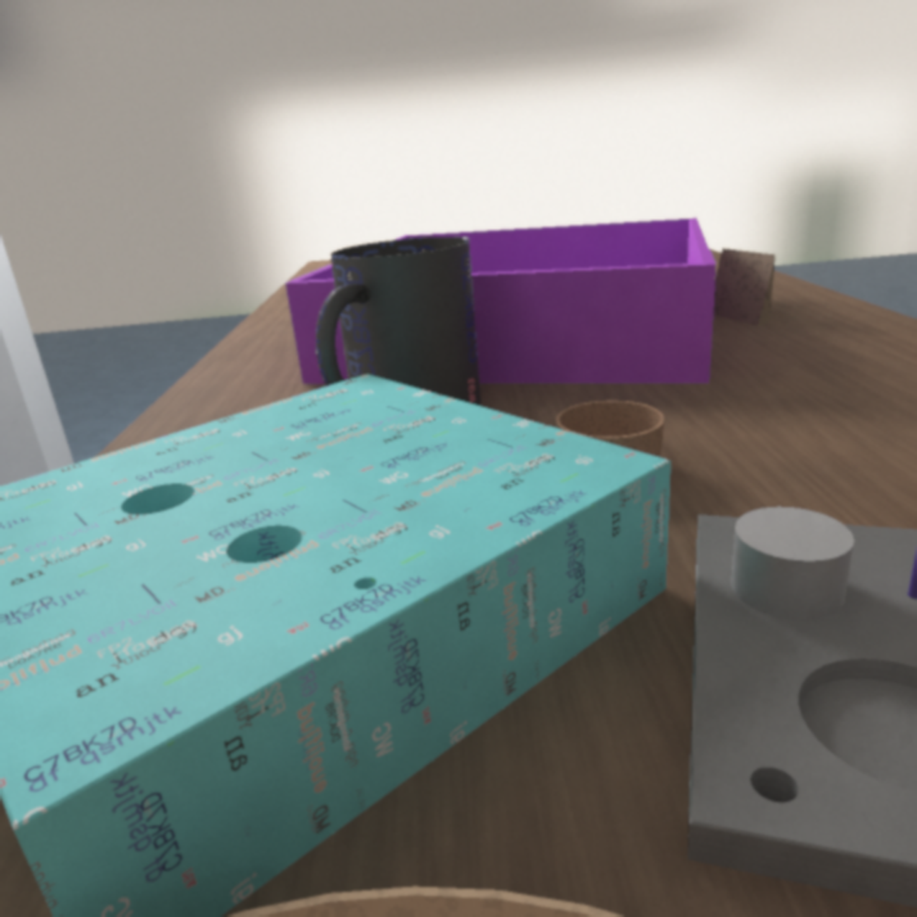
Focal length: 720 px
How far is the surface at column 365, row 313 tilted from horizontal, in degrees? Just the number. 90
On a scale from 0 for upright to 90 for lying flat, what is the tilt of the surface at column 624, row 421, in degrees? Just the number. 4
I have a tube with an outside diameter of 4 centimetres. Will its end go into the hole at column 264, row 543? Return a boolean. false
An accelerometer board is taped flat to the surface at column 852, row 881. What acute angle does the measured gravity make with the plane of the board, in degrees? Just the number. 0
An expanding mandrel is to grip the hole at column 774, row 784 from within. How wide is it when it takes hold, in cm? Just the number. 1
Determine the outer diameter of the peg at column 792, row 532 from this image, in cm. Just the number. 3
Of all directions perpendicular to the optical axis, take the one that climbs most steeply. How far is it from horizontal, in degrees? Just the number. 67
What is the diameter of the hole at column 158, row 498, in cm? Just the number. 2
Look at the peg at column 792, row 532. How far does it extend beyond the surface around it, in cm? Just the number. 2
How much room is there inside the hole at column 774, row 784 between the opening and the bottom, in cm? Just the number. 1
